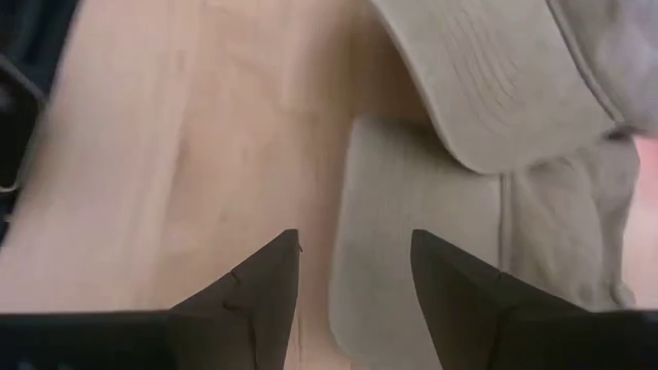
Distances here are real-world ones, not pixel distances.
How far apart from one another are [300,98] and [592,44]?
0.15 meters

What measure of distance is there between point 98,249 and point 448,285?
0.14m

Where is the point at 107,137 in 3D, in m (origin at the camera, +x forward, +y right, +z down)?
(0.151, -0.100, -0.023)

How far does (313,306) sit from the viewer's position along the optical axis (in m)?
0.16

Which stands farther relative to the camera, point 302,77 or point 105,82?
point 302,77

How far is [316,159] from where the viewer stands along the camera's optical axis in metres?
0.18

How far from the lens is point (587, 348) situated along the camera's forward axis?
4.4 cm

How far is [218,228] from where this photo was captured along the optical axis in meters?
0.16

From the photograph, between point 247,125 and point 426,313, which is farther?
point 247,125

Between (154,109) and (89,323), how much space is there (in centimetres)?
14.9

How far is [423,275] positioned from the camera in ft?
0.31

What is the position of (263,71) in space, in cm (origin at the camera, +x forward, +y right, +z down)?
(18.5, -3.5, -6.4)

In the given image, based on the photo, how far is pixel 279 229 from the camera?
164 millimetres

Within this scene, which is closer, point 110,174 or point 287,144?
point 110,174

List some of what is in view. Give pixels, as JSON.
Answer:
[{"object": "curved brim", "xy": [483, 93]}]

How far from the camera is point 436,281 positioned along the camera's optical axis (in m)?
0.09

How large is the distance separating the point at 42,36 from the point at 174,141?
0.241ft

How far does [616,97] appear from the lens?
0.558 feet
